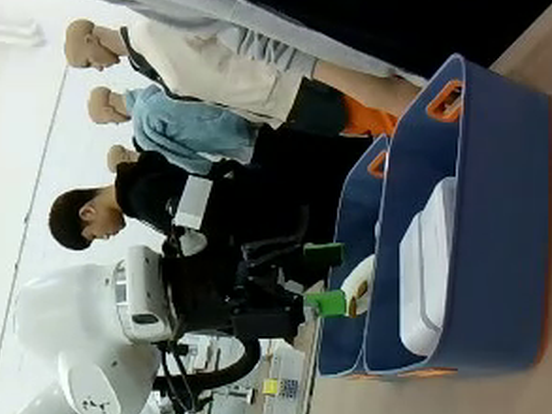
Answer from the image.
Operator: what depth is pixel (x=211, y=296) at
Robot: 63.7 centimetres
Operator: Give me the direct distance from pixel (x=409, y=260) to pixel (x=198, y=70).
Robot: 167.3 centimetres
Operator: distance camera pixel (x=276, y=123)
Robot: 239.5 centimetres
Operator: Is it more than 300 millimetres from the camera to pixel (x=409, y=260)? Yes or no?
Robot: yes
